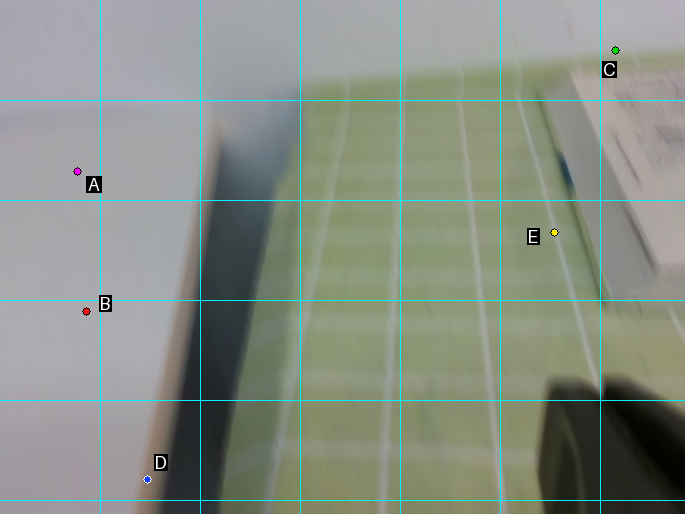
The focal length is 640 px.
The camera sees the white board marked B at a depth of 39 cm.
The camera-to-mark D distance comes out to 31 cm.
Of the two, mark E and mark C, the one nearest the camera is mark E.
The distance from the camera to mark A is 53 cm.
